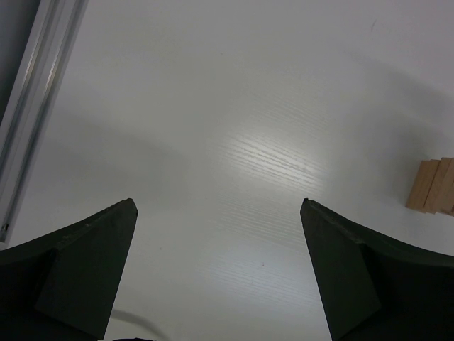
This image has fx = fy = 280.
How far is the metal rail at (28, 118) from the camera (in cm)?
32.0
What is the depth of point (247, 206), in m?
0.368
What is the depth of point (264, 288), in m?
0.386
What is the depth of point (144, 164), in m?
0.339
